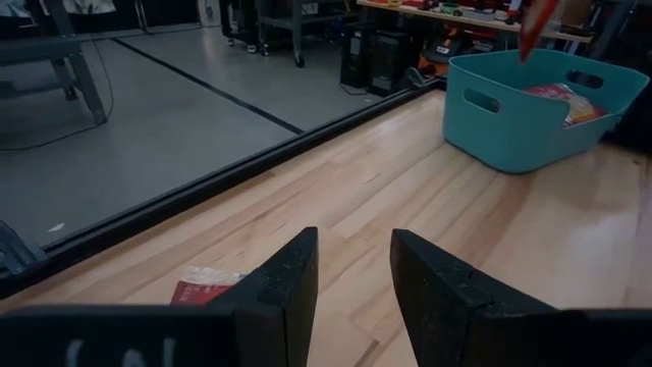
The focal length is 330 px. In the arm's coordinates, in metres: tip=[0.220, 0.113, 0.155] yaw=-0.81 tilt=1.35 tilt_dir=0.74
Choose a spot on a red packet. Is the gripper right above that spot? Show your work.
Red packet: pixel (205, 281)
Going straight down, the gripper lands: below the picture
Offset right in the picture: about -0.103 m
Offset up in the picture: about 0.112 m
Picture right, in the arm's axes = (cos(yaw), sin(yaw)) = (cos(-0.81), sin(-0.81)) = (0.689, -0.724)
Picture up, in the arm's axes = (-sin(yaw), cos(yaw)) = (0.724, 0.689)
Move = offset right * picture right + offset up * picture up = -0.103 * (0.689, -0.724) + 0.112 * (0.724, 0.689) = (0.010, 0.152) m
Target = tip + move = (0.220, 0.113) + (0.010, 0.152) = (0.230, 0.265) m
Distance to move = sqrt(0.010^2 + 0.152^2) = 0.152 m
Lined up (within 0.02 m)? 0.152 >= 0.02, so no
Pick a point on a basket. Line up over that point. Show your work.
Basket: pixel (503, 122)
Going straight down, the gripper lands: below the picture
Offset right in the picture: about 0.225 m
Offset up in the picture: about 0.325 m
Picture right, in the arm's axes = (cos(yaw), sin(yaw)) = (cos(-0.81), sin(-0.81)) = (0.689, -0.724)
Picture up, in the arm's axes = (-sin(yaw), cos(yaw)) = (0.724, 0.689)
Move = offset right * picture right + offset up * picture up = 0.225 * (0.689, -0.724) + 0.325 * (0.724, 0.689) = (0.390, 0.061) m
Target = tip + move = (0.220, 0.113) + (0.390, 0.061) = (0.610, 0.174) m
Distance to move = sqrt(0.390^2 + 0.061^2) = 0.395 m
Lined up before the move (within 0.02 m)? 0.395 >= 0.02, so no
